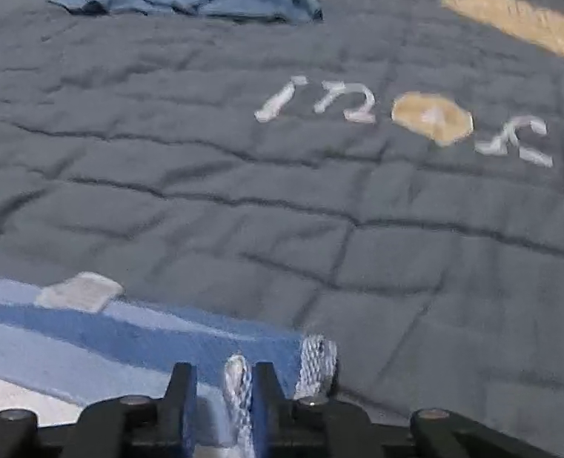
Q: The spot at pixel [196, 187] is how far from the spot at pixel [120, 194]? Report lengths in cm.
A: 3.9 centimetres
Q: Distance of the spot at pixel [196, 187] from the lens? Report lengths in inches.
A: 11.2 inches
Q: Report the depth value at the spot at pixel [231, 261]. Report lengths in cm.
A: 23.7 centimetres
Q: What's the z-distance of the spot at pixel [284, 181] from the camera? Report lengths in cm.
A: 29.0 centimetres
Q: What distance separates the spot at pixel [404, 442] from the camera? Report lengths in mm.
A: 84 millimetres
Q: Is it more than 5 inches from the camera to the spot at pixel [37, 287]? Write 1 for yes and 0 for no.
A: 1
